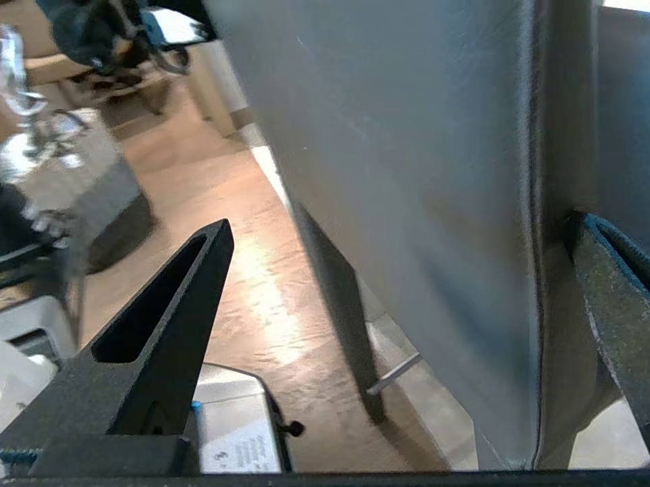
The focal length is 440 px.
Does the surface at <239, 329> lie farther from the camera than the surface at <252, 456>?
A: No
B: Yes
B
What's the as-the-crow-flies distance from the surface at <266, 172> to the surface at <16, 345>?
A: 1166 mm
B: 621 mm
A
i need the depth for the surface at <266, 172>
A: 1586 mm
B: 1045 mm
A
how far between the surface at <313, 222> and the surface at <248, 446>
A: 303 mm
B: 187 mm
A
